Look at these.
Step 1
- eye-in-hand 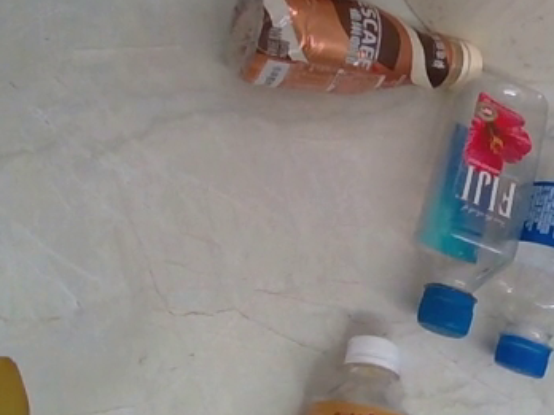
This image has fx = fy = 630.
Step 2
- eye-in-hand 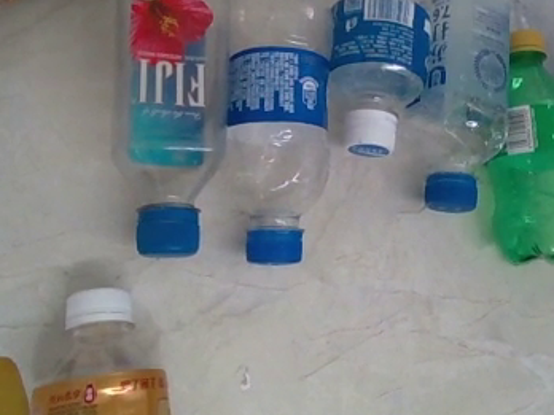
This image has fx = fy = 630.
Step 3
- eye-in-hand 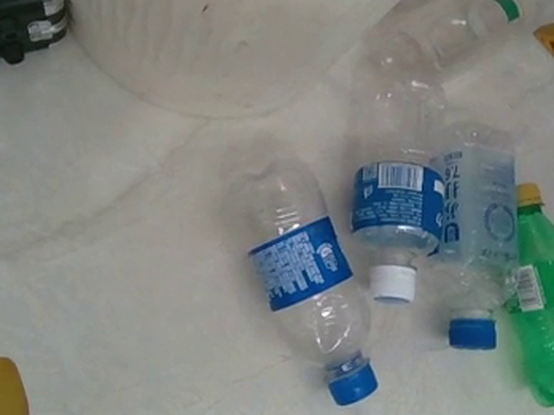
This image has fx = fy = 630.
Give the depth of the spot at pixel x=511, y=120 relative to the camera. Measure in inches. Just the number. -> 20.9
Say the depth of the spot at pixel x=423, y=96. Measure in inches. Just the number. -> 17.7
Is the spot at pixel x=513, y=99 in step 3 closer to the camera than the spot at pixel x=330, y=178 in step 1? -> No.
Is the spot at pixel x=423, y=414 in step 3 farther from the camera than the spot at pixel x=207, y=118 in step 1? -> Yes.
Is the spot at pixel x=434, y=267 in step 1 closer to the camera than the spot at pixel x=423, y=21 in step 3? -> Yes.
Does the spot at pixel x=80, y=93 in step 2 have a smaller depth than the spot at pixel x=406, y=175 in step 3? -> Yes.
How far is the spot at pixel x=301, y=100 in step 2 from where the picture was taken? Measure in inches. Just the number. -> 12.8
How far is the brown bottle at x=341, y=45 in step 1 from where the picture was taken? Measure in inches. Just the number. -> 13.6
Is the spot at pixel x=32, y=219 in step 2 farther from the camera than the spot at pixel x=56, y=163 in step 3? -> No.
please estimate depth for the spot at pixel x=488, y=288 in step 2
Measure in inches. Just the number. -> 16.4
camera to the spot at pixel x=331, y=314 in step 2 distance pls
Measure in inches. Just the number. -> 14.7
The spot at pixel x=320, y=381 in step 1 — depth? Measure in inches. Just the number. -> 14.3
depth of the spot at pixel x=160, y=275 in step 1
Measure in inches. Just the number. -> 13.9
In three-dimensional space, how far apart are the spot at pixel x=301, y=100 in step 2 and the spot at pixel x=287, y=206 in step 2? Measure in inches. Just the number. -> 2.2
